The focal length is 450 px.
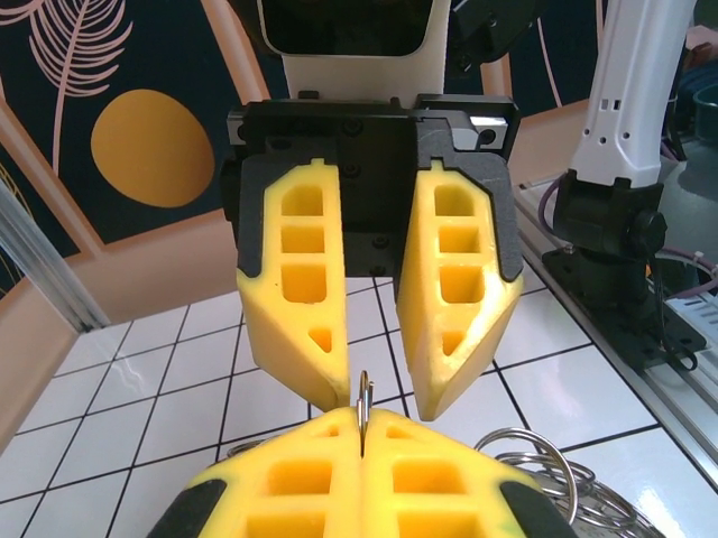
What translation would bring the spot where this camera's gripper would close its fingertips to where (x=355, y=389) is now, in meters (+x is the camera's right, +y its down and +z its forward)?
(-0.003, 0.093, 0.384)

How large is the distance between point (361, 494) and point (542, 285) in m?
0.521

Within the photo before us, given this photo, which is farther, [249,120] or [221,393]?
[221,393]

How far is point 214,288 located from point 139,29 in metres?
0.409

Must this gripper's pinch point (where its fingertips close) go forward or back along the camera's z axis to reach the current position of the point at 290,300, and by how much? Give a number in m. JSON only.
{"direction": "forward", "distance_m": 0.022}

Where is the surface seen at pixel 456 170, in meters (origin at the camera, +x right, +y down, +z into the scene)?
(0.028, -0.029, 0.127)

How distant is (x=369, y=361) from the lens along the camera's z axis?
1.660 feet

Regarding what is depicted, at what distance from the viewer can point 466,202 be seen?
125mm

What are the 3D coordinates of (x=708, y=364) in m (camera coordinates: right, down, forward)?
(0.311, 0.083, 0.389)

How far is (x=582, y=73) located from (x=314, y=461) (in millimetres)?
760

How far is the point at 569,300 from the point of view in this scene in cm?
49.9

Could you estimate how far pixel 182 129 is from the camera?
0.656 metres

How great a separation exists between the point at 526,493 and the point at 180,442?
0.497 meters

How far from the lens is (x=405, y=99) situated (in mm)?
150

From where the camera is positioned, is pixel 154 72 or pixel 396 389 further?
pixel 154 72

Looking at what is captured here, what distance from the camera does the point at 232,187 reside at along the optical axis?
0.492 feet

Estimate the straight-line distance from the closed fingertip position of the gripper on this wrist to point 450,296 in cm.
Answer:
4.4

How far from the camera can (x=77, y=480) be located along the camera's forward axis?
1.558ft

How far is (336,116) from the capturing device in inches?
5.28

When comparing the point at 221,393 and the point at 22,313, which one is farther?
the point at 22,313

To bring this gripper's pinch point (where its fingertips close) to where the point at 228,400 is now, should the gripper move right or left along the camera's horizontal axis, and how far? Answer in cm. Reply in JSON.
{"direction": "left", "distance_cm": 15.1}

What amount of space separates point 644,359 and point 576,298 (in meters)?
0.104

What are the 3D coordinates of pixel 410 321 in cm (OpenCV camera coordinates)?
(1.6, 1.5, 13.1)

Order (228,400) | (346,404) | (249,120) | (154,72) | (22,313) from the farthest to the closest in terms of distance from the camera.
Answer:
1. (22,313)
2. (154,72)
3. (228,400)
4. (249,120)
5. (346,404)

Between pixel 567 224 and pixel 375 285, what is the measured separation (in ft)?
0.902

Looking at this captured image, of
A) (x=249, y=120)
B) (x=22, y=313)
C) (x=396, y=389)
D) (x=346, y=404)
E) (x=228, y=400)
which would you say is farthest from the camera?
(x=22, y=313)

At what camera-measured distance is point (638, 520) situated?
0.303 m
